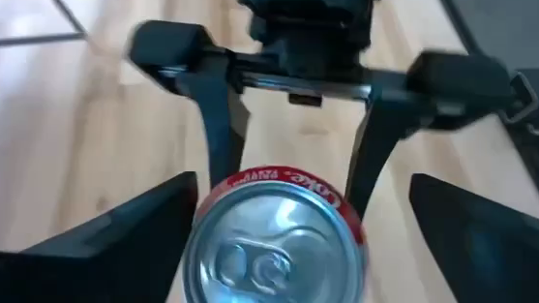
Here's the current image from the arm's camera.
In the end effector's frame, what displacement reaches the can, in inches?
0.4 in left, then 0.5 in down, then 0.7 in back.

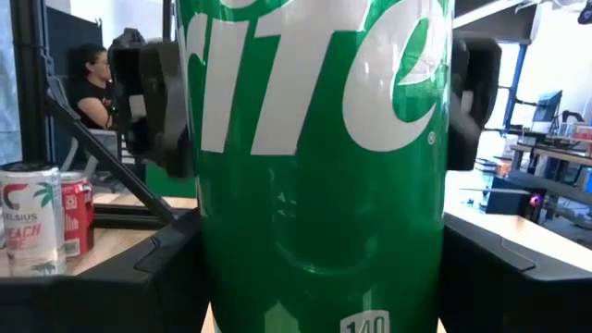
In the end effector's frame, what displacement reaches the green can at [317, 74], in inches?
0.2 in left, then 2.0 in up, then 1.4 in back.

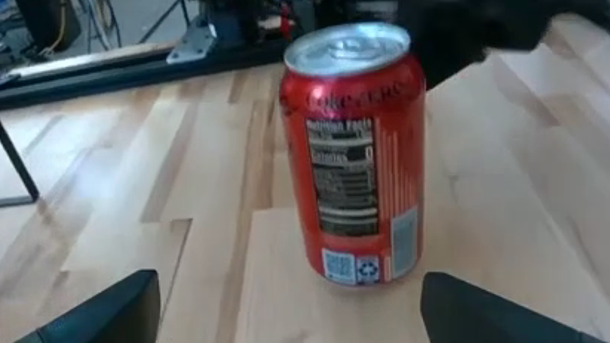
In the end effector's frame, what displacement reaches the silver lid, in inches?
1.4 in right, then 2.0 in up, then 4.7 in forward.

